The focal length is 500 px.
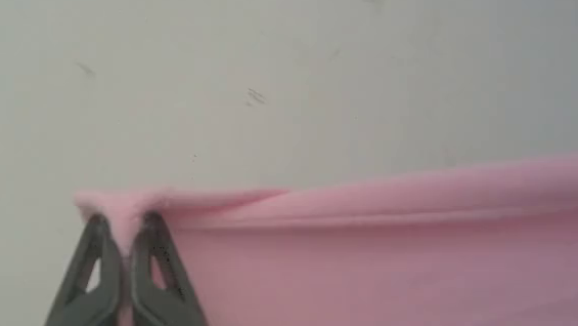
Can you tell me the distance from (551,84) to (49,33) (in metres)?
0.428

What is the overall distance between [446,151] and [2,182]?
0.358m

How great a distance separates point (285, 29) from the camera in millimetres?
413

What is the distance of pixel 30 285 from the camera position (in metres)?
0.328

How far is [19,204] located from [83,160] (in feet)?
0.180

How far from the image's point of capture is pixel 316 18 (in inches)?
16.66

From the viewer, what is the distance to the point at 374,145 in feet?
1.449

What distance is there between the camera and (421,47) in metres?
0.459

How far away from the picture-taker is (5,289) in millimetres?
320

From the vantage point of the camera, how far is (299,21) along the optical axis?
0.417m

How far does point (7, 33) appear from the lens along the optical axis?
0.321 meters

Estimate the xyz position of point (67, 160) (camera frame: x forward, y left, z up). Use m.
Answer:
(0.338, 0.157, 0.001)

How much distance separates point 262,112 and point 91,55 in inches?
5.44

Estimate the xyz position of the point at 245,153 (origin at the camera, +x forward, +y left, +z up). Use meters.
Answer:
(0.397, 0.035, 0.007)

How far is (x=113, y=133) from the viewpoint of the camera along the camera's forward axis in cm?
35.3

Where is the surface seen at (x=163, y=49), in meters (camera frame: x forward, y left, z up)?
(0.371, 0.093, 0.085)
